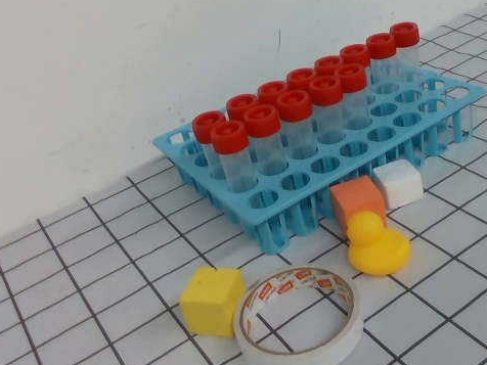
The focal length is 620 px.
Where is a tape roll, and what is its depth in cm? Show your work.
Position in the image: (303, 364)
Endpoints: (236, 334), (359, 310)
Apparent size = √((359 − 236)² + (334 − 310)²) = 125 px
Real size ≈ 8.4 cm
Depth = focal length × real size ÷ apparent size = 620 × 8.4 ÷ 125 = 41.7 cm
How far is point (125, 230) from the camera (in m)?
0.574
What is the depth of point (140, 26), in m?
0.603
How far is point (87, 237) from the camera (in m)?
0.572
